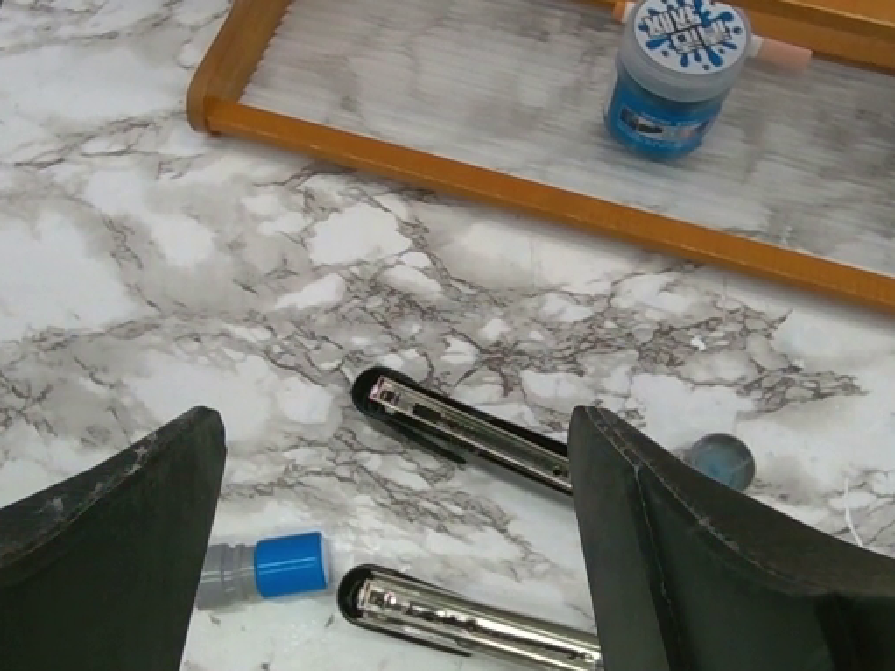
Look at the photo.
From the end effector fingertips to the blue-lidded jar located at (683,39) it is 327 mm.
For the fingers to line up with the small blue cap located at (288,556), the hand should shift 61 mm to the left.
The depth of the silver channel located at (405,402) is 377 mm.
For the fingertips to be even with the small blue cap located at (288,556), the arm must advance 64 mm.
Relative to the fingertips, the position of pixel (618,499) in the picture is lower.
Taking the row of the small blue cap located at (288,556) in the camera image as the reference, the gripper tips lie above it.
